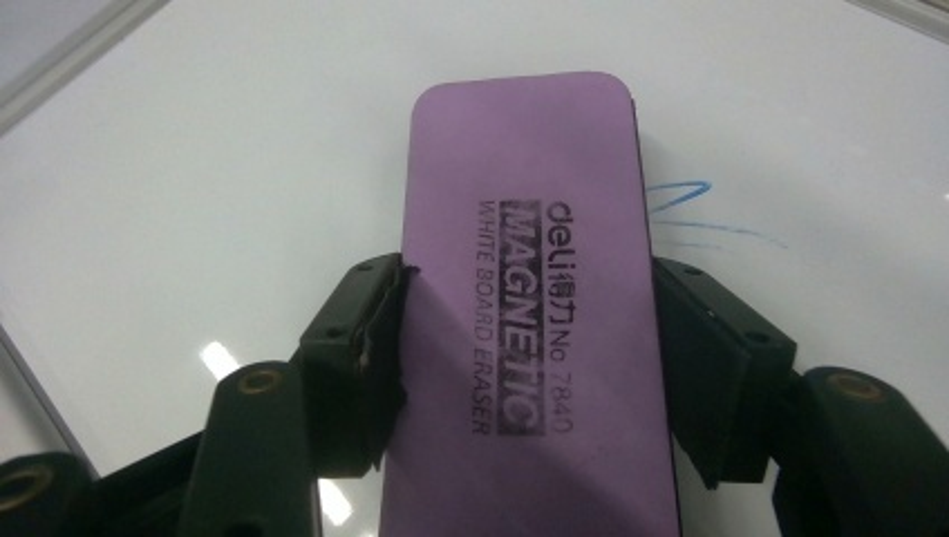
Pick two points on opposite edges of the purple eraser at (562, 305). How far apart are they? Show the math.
True size: about 4.1 cm
Edges: (406, 305), (652, 305)
Size in pixels = 652 - 406 = 246 px
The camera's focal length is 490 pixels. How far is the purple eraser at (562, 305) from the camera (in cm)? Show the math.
Distance from the camera = focal length * true size / size in pixels = 490 * 4.1 / 246 = 8.2 cm
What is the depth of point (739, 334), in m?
0.065
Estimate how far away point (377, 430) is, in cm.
7.3
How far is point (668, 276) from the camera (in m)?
0.082
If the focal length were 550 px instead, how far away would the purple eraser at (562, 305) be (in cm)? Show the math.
Distance from the camera = focal length * true size / size in pixels = 550 * 4.1 / 246 = 9.2 cm
